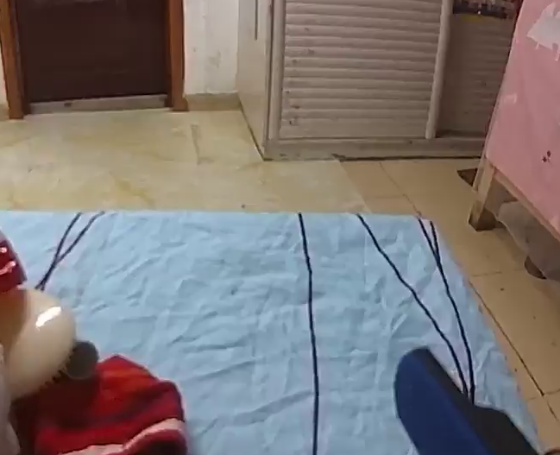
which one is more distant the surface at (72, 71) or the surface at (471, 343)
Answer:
The surface at (72, 71) is further away.
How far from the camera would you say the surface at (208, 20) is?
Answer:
Approximately 2.35 m.
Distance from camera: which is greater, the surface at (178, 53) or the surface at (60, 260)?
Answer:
the surface at (178, 53)
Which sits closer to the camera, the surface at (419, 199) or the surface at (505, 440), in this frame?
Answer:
The surface at (505, 440) is nearer.
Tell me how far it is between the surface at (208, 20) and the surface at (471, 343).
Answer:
Somewhere around 2.34 m.
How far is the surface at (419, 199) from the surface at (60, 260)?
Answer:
1.77 m or so.
